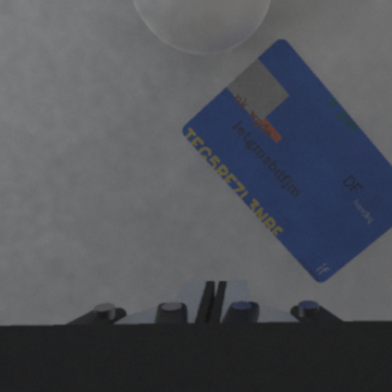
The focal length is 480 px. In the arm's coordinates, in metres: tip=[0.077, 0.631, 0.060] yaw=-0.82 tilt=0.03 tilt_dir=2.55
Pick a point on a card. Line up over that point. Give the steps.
Card: at (301, 162)
Where the gripper would land: (235, 235)
Gap right in the picture ≈ 0.027 m
Gap up in the picture ≈ 0.030 m
Picture right, in the arm's axes = (cos(yaw), sin(yaw)) = (cos(-0.82), sin(-0.82)) = (0.682, -0.731)
Picture up, in the arm's axes = (-sin(yaw), cos(yaw)) = (0.731, 0.682)
Move = gap right × picture right + gap up × picture up = 0.027 × (0.682, -0.731) + 0.030 × (0.731, 0.682) = (0.040, 0.001) m
Goal = tip + move = (0.077, 0.631) + (0.040, 0.001) = (0.117, 0.632) m
Length of the move = √(0.040² + 0.001²) = 0.040 m
Lined up to begin with (within 0.02 m)? 0.040 ≥ 0.02, so no
